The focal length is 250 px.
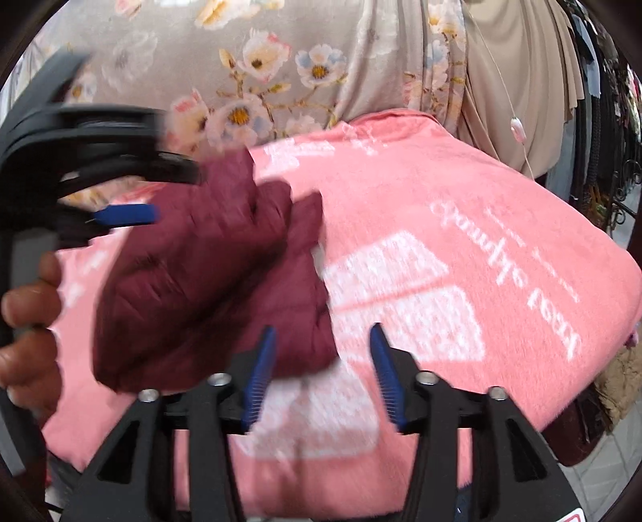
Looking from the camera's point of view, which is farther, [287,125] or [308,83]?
[287,125]

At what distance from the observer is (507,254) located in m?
0.237

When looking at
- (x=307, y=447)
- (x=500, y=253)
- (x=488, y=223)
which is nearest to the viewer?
(x=307, y=447)

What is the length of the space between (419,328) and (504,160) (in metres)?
0.905

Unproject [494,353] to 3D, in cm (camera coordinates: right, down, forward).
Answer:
(13.9, 6.9, 15.8)

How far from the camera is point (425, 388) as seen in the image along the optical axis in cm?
6.8

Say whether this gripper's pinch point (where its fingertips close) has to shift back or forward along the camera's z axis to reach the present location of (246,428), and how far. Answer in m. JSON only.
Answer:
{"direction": "back", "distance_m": 0.068}

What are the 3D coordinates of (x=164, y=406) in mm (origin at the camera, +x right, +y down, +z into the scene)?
(-53, 46, 60)

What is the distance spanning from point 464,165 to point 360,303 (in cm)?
45.2

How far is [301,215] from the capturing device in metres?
0.267

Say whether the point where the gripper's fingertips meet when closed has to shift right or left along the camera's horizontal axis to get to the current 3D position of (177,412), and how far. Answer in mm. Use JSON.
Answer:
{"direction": "left", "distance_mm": 48}

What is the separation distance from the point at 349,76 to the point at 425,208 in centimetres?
61.8

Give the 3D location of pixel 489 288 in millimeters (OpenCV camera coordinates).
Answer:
(168, 20, 209)

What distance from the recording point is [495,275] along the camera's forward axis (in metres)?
0.218

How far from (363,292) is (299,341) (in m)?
0.092

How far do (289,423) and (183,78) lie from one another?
85.1 cm

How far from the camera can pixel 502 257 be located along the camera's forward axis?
0.235 m

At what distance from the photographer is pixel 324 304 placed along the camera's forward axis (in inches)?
8.14

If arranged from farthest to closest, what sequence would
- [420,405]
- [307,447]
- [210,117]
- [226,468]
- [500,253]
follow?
[210,117] → [500,253] → [307,447] → [420,405] → [226,468]

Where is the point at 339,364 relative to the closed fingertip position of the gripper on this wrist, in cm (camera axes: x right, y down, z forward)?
(1.2, 3.9, 5.6)

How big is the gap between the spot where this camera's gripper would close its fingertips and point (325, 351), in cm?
5.5

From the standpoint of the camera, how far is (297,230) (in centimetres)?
24.8

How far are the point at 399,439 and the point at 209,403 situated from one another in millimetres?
131

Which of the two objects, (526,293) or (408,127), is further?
(408,127)

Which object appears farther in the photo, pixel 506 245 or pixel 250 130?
pixel 250 130

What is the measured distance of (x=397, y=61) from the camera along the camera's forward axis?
589mm

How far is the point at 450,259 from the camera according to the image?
9.86 inches
